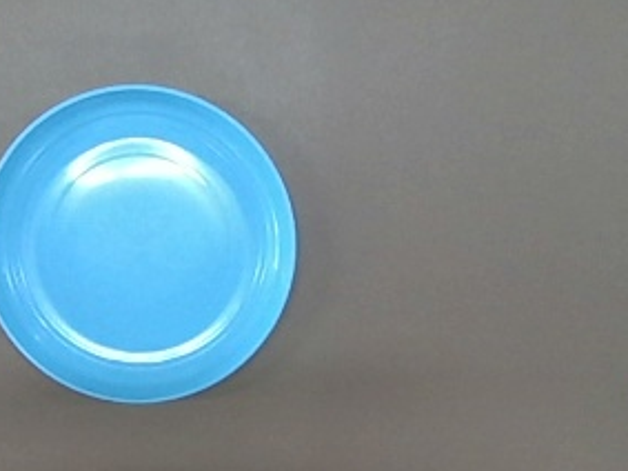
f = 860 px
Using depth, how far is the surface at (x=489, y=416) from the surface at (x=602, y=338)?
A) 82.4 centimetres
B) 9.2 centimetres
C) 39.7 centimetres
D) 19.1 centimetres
B)

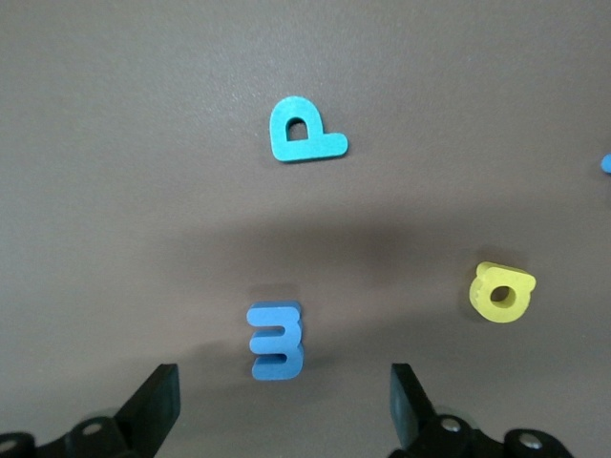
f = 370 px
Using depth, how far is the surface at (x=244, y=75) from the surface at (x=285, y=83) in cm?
1.7 centimetres

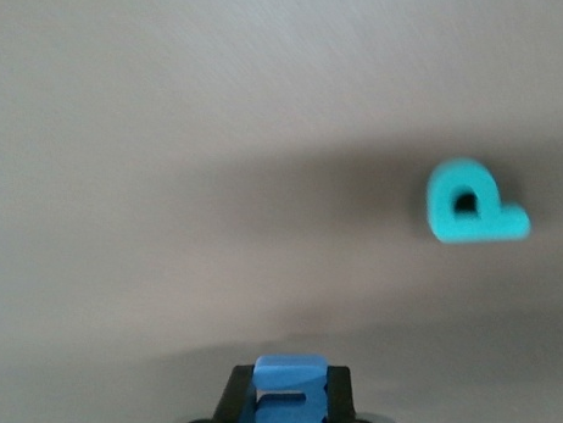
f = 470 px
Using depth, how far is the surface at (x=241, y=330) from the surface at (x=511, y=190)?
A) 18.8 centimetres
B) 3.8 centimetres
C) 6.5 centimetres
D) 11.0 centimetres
D)

